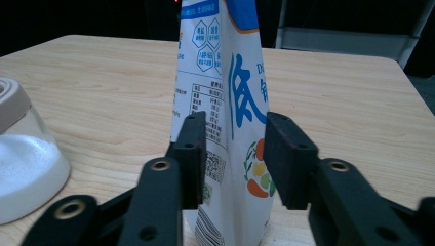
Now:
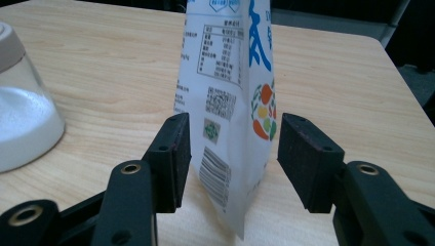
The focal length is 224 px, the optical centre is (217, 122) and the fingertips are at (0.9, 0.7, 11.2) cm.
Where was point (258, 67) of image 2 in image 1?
[250, 124]
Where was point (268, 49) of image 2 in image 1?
[262, 102]
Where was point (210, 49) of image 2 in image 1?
[199, 109]
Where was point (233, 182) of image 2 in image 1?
out of view
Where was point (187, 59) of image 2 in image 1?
[178, 116]
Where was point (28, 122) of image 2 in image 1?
[32, 172]
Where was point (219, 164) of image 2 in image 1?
[211, 229]
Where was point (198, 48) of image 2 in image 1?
[188, 106]
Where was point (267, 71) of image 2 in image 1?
[262, 124]
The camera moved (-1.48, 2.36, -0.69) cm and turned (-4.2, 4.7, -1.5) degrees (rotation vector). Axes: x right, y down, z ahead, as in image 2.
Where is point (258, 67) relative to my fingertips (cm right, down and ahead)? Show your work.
In image 1: (250, 124)
Lens distortion: small
Corrected for the turn = (250, 124) rotated by (4.2, -4.7, 1.5) degrees = (232, 108)
Disparity in y = 108 - 67 = 41 px
Pixels from centre = 108 - 122 = -14 px
Depth = (focal length · move down - pixels from centre · move ahead) / disparity = (224 · 2.36 - (-14) · (-0.69)) / 41 = (528.64 - 9.66) / 41 = 518.98 / 41 = 12.7 cm
Right of the camera = (x - centre x) · depth / focal length = (258 - 217) · 12.7 / 224 = 2.3 cm
Down from the camera = (y - centre y) · depth / focal length = (67 - 122) · 12.7 / 224 = -3.1 cm
Offset = (right, down, depth) - fingertips = (2.3, -3.1, 12.7) - (0.9, 0.7, 11.2) = (1.4, -3.8, 1.5) cm
Would the fingertips close on that exact spot? no
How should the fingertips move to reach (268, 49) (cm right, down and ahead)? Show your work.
In image 1: (262, 102)
Lens distortion: small
Corrected for the turn = (262, 102) rotated by (4.2, -4.7, 1.5) degrees = (244, 87)
Disparity in y = 87 - 49 = 38 px
Pixels from centre = 87 - 122 = -35 px
Depth = (focal length · move down - pixels from centre · move ahead) / disparity = (224 · 2.36 - (-35) · (-0.69)) / 38 = (528.64 - 24.15) / 38 = 504.49 / 38 = 13.3 cm
Right of the camera = (x - centre x) · depth / focal length = (268 - 217) · 13.3 / 224 = 3.0 cm
Down from the camera = (y - centre y) · depth / focal length = (49 - 122) · 13.3 / 224 = -4.3 cm
Offset = (right, down, depth) - fingertips = (3.0, -4.3, 13.3) - (0.9, 0.7, 11.2) = (2.1, -5.0, 2.1) cm
Would the fingertips close on that exact spot? no
